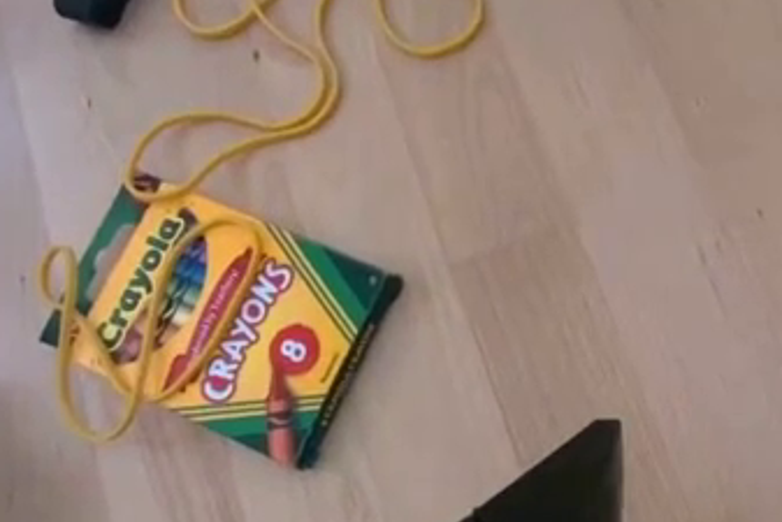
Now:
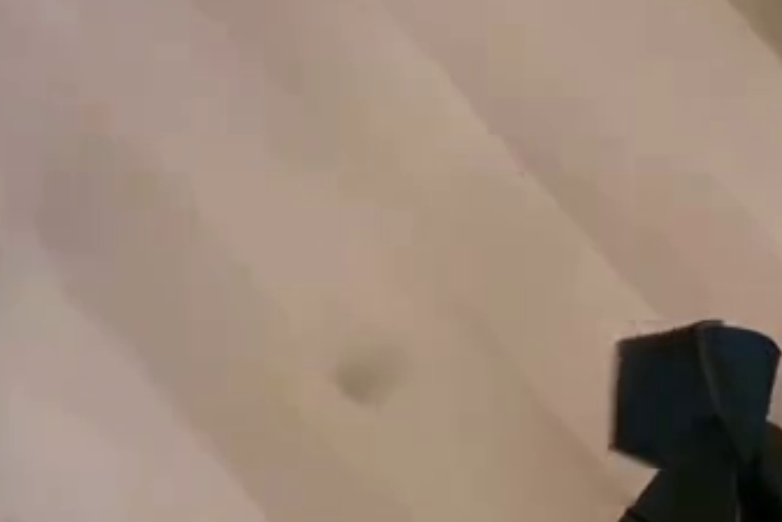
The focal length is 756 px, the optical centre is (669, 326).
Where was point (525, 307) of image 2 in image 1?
out of view
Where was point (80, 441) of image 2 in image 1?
[438, 505]
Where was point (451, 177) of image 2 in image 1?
out of view
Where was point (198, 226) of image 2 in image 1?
[613, 333]
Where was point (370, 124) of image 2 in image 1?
out of view
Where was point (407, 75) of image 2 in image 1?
out of view
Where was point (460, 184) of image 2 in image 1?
out of view
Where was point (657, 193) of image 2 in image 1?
out of view
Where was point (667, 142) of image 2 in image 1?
out of view
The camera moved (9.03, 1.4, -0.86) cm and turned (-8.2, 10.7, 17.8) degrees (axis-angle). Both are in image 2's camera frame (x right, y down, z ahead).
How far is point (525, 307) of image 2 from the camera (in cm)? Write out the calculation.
Match in image 1: out of view, so can't triangulate
Estimated depth ≈ 25.7 cm
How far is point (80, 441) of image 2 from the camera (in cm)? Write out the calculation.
Match in image 1: (438, 505)
Lens distortion: too large to triangulate
Estimated depth ≈ 24.7 cm
